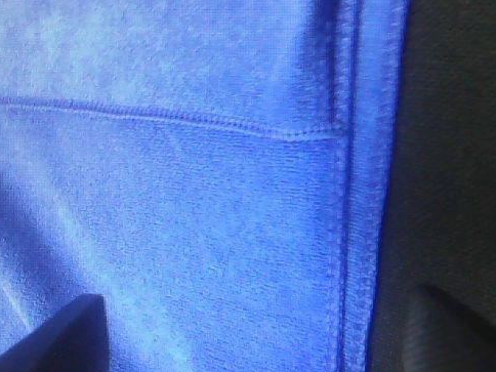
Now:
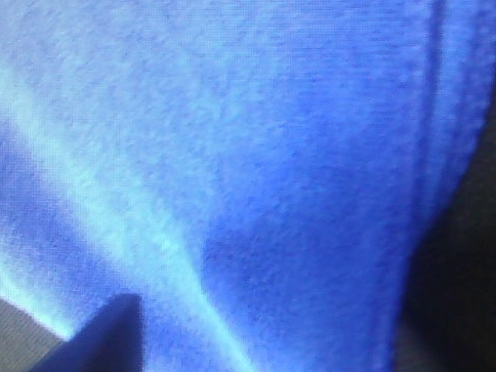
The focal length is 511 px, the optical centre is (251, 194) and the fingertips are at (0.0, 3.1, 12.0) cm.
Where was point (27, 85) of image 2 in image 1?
[92, 237]
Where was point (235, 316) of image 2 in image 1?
out of view
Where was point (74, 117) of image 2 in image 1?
[124, 262]
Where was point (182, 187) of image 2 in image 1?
[195, 317]
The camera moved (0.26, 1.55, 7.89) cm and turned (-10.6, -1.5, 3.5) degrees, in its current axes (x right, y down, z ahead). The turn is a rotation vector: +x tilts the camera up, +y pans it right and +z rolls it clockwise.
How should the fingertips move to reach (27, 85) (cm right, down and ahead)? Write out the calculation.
In image 1: (92, 237)
Lens distortion: small
With the camera's turn undone = (92, 237) rotated by (10.6, 1.5, -3.5) degrees = (107, 151)
Shift in x = 107 - 27 = 80 px
Pixels from centre = 107 - 251 = -144 px
Depth = (focal length × move right - pixels from centre × move ahead) / shift = (511 × 0.26 - (-144) × 7.89) / 80 = (132.86 - (-1136.16)) / 80 = 1269.02 / 80 = 15.9 cm
Right of the camera = (x - centre x) × depth / focal length = (27 - 251) × 15.9 / 511 = -7.0 cm
Down from the camera = (y - centre y) × depth / focal length = (85 - 194) × 15.9 / 511 = -3.4 cm
From the fingertips = (right, down, depth) - fingertips = (-7.0, -3.4, 15.9) - (0.0, 3.1, 12.0) = (-7.0, -6.5, 3.9) cm
Between the fingers? no
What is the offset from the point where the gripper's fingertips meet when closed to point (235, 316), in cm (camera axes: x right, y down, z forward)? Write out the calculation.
In image 1: out of view, so can't triangulate
Depth by eye ≈ 13.1 cm
Right of the camera = (x - centre x) × depth / focal length = (235 - 251) × 13.1 / 511 = -0.4 cm
Down from the camera = (y - centre y) × depth / focal length = (316 - 194) × 13.1 / 511 = 3.1 cm
From the fingertips = (right, down, depth) - fingertips = (-0.4, 3.1, 13.1) - (0.0, 3.1, 12.0) = (-0.4, 0.0, 1.1) cm
Between the fingers? maybe
